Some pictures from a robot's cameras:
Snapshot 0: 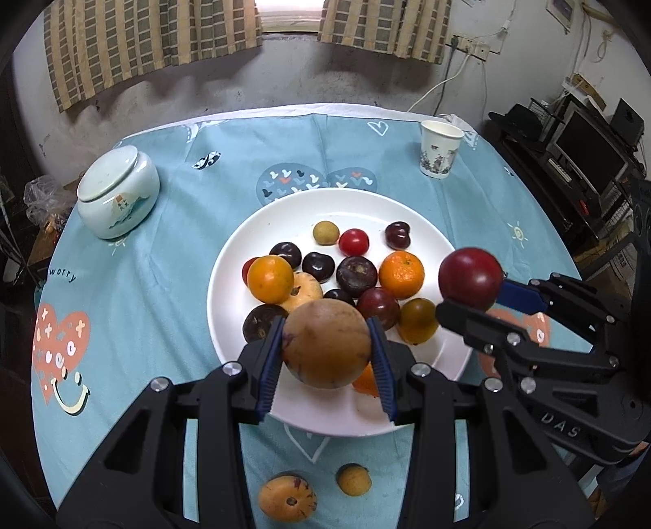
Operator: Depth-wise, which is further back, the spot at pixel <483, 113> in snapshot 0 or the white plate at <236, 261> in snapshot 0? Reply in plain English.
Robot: The spot at pixel <483, 113> in snapshot 0 lies farther out.
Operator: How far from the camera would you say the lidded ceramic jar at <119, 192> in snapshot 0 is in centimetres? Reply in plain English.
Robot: Somewhere near 21.7 cm.
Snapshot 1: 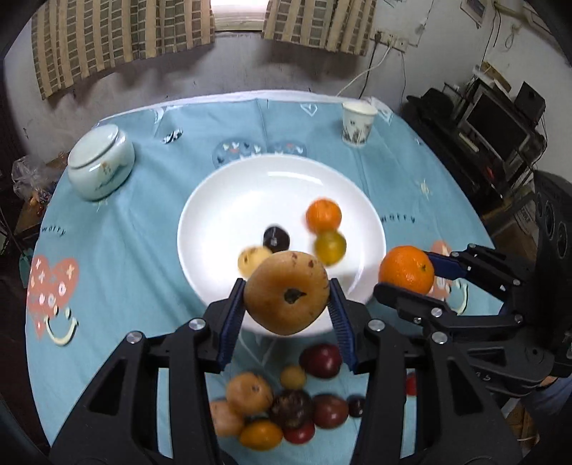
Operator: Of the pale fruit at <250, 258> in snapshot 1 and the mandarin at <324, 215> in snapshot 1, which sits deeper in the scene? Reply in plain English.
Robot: The mandarin sits farther back.
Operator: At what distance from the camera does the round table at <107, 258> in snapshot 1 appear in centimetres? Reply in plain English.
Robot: 22.1 cm from the camera.
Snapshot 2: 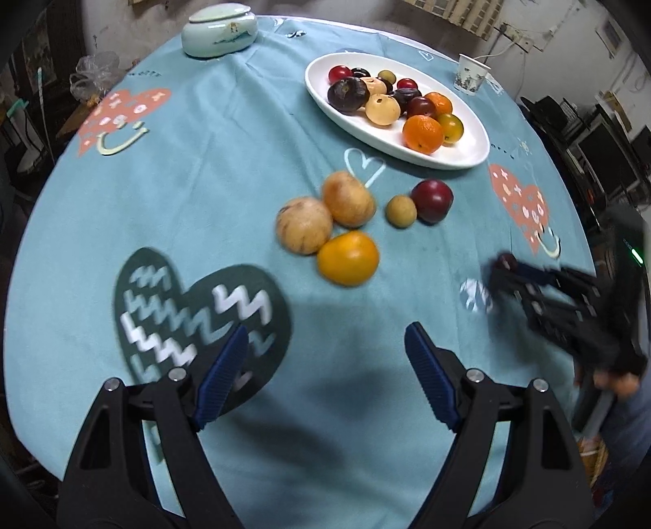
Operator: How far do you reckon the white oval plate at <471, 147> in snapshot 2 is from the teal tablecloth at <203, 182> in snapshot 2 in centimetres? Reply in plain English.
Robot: It comes to 32.0 cm.
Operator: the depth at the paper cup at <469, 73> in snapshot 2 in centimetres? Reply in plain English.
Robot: Depth: 33.9 cm.
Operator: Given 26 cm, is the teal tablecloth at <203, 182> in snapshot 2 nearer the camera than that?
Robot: yes
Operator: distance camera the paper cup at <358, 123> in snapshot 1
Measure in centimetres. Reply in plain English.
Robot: I'd say 37.4 cm.
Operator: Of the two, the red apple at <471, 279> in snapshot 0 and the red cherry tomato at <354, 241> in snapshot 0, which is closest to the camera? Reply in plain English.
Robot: Pretty sure it's the red apple.
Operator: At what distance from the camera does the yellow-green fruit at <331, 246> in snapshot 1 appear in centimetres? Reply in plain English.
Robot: About 24.1 cm.
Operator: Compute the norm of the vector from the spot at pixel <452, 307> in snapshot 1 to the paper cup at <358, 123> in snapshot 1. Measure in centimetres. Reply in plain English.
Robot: 36.5 cm or so.
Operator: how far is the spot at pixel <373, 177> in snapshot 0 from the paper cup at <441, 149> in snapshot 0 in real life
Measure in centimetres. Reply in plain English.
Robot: roughly 11.7 cm
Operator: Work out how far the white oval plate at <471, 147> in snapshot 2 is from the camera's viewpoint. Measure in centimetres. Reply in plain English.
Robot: That's 26.6 cm.
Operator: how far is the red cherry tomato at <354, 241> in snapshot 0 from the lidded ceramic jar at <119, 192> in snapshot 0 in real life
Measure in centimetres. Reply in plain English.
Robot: 28.8 cm
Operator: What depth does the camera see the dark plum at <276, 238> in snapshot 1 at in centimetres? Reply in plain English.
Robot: The camera is 24.6 cm from the dark plum at <276, 238> in snapshot 1.
